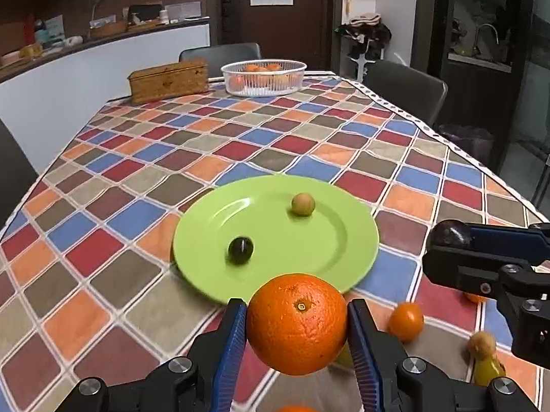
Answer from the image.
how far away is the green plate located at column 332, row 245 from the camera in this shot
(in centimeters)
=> About 33.5 cm.
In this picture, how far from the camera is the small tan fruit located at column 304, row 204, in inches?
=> I'd say 14.3 in.
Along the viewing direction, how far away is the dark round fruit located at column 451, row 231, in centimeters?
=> 14.1 cm or so.
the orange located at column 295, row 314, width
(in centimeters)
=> 3.6 cm wide.
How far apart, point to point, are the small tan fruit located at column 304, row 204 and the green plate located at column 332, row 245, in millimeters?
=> approx 62 mm
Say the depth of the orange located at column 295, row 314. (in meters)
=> The camera is 0.102 m from the orange located at column 295, row 314.
